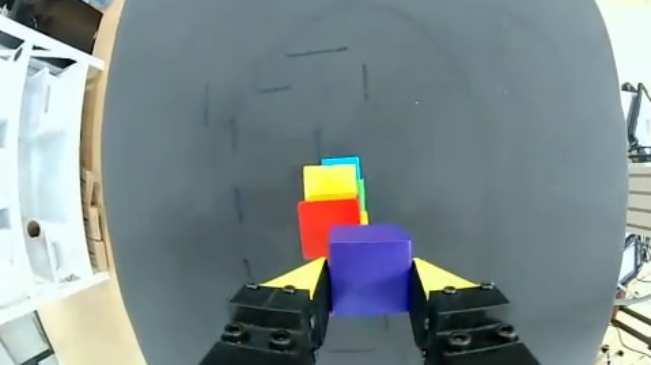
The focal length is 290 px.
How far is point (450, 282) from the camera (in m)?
0.08
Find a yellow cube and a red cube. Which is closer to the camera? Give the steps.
Yellow cube: pixel (325, 182), depth: about 16.4 cm
Red cube: pixel (320, 216), depth: about 13.4 cm
Comparison: 13.4 < 16.4
Closer: red cube
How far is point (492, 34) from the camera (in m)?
0.26
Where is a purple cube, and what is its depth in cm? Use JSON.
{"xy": [368, 255], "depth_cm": 9.5}
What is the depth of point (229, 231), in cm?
24.9
